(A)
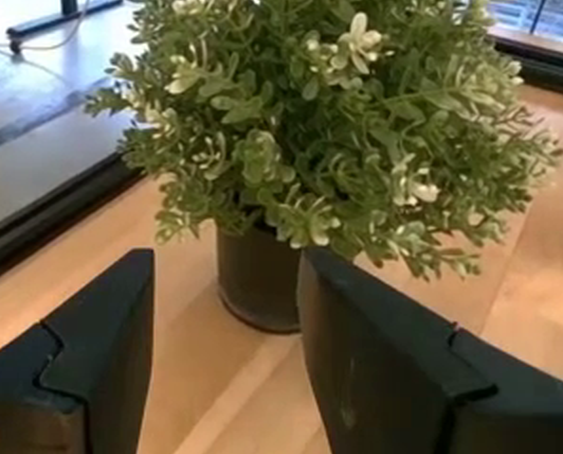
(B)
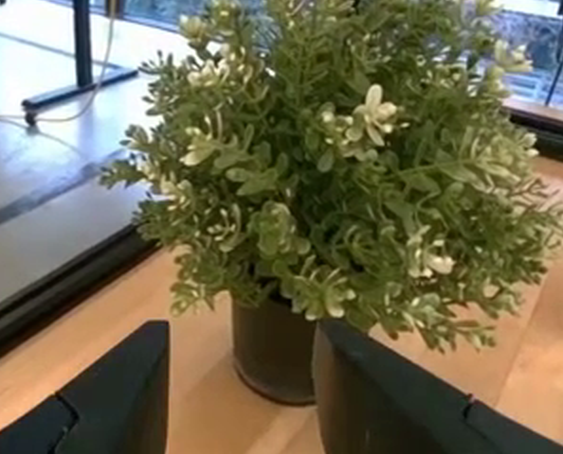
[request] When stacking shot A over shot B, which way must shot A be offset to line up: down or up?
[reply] down
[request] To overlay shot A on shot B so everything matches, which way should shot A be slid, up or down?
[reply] down
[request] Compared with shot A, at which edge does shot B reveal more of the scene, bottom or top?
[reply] top
